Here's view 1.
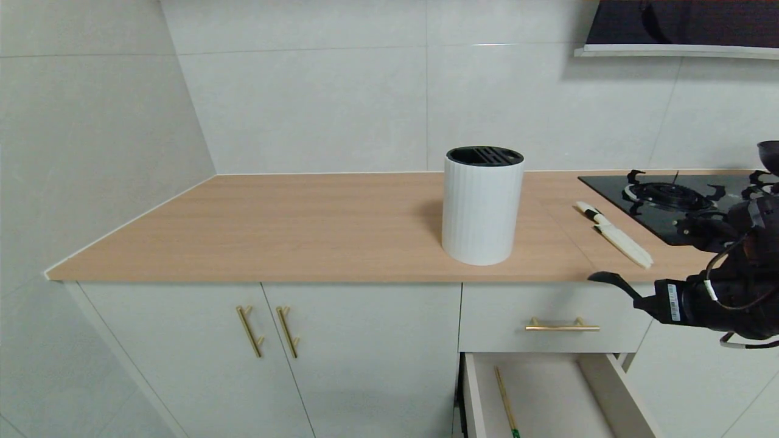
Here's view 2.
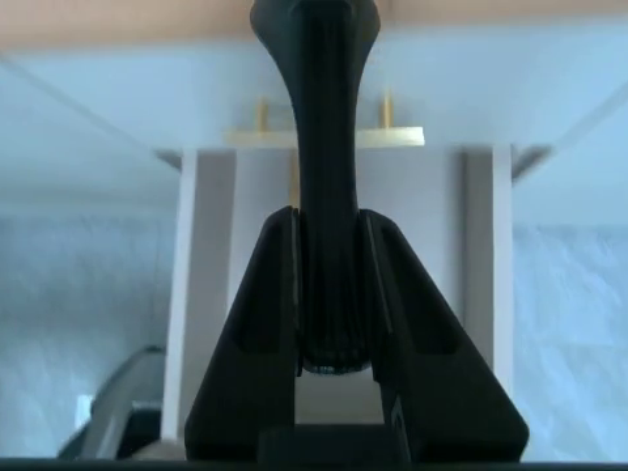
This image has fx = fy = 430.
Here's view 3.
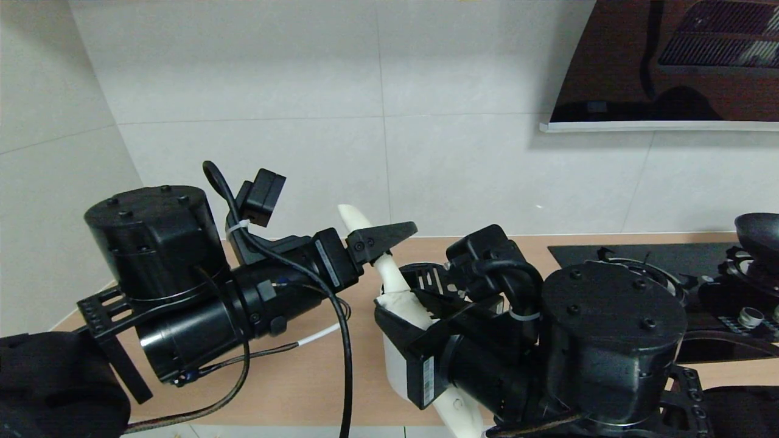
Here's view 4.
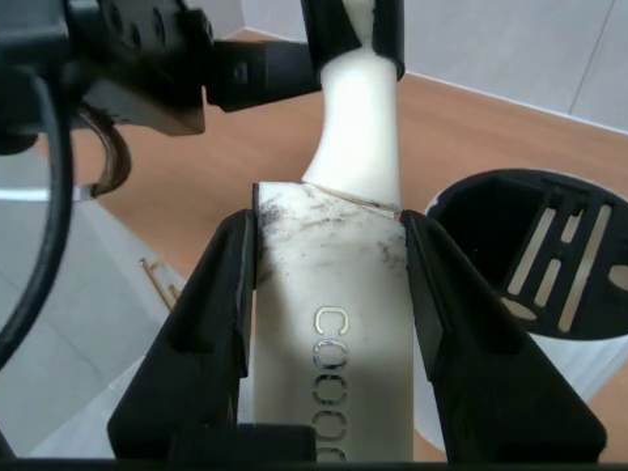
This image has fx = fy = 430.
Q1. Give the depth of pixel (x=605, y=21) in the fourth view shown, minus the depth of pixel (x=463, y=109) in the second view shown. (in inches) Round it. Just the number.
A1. 9

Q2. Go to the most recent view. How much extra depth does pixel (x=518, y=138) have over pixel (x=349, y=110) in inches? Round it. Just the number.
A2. 21

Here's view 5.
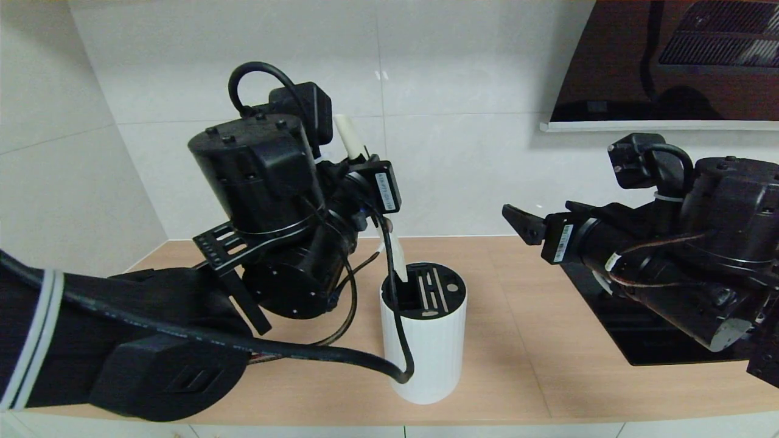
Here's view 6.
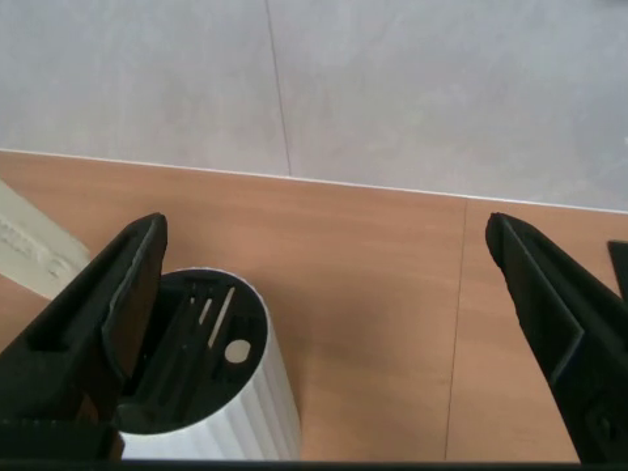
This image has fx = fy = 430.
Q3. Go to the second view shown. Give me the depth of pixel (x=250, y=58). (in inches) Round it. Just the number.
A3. 10

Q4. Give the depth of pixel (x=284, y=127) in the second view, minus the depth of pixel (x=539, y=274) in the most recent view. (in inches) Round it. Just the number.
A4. 10

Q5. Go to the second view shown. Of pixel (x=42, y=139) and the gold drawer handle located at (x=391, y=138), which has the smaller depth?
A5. gold drawer handle located at (x=391, y=138)

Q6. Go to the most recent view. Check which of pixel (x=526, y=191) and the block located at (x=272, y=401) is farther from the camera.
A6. pixel (x=526, y=191)

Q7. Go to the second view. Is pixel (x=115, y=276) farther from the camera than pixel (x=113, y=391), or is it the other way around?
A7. pixel (x=115, y=276)

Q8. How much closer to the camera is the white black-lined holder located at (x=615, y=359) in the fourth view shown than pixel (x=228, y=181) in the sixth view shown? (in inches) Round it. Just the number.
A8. 24

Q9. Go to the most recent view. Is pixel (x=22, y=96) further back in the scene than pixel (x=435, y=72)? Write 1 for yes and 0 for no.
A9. 1

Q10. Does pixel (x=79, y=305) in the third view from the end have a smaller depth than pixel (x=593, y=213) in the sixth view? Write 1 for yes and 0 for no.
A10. 0

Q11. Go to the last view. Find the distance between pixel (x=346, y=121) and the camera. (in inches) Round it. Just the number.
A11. 27

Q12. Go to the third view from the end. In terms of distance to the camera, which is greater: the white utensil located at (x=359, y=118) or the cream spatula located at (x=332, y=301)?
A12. white utensil

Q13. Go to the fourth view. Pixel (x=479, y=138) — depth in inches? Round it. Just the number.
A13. 27

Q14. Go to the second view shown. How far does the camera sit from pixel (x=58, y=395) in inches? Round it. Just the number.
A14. 43

